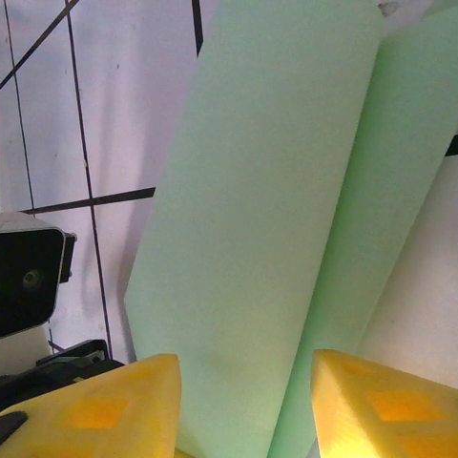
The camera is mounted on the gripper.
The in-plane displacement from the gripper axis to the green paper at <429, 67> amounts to 3.8 centimetres right and 6.9 centimetres up.
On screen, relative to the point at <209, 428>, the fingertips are higher.
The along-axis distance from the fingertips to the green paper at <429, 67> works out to 1.7 centimetres.
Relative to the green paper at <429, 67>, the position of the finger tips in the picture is lower.
